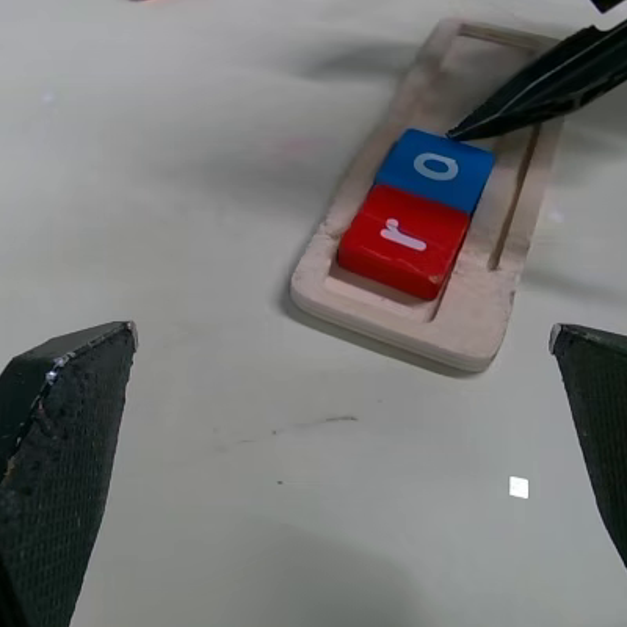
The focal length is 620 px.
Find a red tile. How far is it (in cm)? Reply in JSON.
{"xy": [402, 242], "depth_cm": 17.9}
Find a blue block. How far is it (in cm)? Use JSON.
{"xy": [436, 168], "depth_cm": 20.1}
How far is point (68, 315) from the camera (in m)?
0.172
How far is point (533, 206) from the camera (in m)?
0.199
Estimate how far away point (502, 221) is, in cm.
19.3
